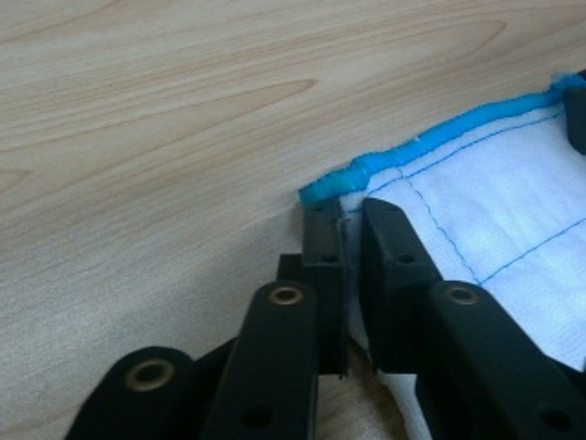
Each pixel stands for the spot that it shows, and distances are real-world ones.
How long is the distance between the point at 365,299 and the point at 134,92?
3.82 inches

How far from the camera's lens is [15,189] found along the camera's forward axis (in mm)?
109

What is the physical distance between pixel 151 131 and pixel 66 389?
72 millimetres

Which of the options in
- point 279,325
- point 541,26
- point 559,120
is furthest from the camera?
point 541,26

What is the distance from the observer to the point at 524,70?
0.518ft

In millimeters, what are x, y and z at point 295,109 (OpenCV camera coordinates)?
(1, -37, 133)

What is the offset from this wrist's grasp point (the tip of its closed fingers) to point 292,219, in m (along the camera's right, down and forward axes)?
(-0.016, -0.008, 0.001)

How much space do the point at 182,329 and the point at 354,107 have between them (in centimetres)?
9.0

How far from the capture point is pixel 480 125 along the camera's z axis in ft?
0.42

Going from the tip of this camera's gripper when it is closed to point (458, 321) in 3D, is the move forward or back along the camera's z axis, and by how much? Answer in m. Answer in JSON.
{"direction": "back", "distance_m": 0.050}

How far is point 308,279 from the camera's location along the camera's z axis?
7.6cm

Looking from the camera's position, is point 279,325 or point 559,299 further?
point 559,299

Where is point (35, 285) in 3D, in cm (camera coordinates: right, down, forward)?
(-6.3, 1.6, 10.0)

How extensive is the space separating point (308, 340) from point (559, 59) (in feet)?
0.58

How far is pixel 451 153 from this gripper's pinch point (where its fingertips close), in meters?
0.04

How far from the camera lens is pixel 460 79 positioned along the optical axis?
0.15 metres

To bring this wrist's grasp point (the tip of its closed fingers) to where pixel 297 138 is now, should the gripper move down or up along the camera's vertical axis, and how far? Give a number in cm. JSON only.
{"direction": "up", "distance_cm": 3.4}

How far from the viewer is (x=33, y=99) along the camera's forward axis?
12.2cm

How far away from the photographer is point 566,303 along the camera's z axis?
0.309ft

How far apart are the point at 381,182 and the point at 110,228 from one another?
0.07 metres

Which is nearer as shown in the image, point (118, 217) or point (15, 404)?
point (15, 404)

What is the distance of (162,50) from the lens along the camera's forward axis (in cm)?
13.7

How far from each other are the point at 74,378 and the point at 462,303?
85mm

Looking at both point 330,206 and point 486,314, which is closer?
point 486,314

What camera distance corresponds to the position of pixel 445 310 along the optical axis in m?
0.07

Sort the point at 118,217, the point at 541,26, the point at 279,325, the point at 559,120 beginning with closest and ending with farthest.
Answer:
the point at 279,325, the point at 118,217, the point at 559,120, the point at 541,26

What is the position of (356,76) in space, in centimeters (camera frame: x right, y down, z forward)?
(2.3, -5.2, 14.3)
